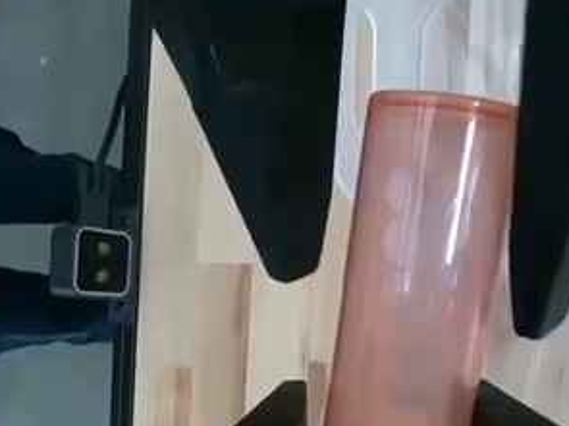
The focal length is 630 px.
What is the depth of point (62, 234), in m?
0.394
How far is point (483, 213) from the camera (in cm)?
8.5
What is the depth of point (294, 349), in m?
0.372
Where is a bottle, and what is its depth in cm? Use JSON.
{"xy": [431, 209], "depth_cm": 8.4}
